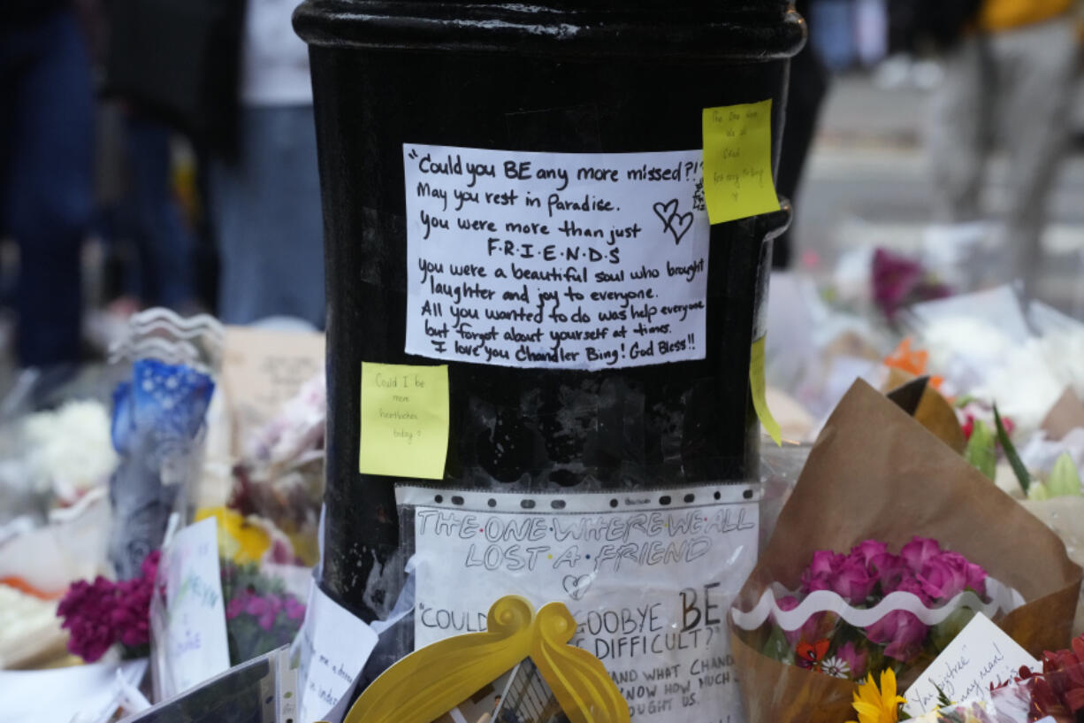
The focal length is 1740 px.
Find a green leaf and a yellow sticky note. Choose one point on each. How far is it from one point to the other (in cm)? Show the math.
Green leaf: pixel (1011, 454), depth ~ 137.4 cm
Yellow sticky note: pixel (738, 162), depth ~ 116.7 cm
Offset across the image ~ 31.6 cm
Depth offset = 137.4 - 116.7 = 20.7 cm
Straight-line distance = sqrt(offset across the image**2 + depth offset**2) = sqrt(31.6**2 + 20.7**2) = 37.8 cm
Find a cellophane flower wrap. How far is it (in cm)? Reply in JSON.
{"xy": [874, 608], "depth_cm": 116.0}
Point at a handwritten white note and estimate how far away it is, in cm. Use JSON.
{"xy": [555, 257], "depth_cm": 113.2}
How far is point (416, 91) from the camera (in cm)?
112.5
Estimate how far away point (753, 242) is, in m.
1.195
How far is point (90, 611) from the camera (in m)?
1.379
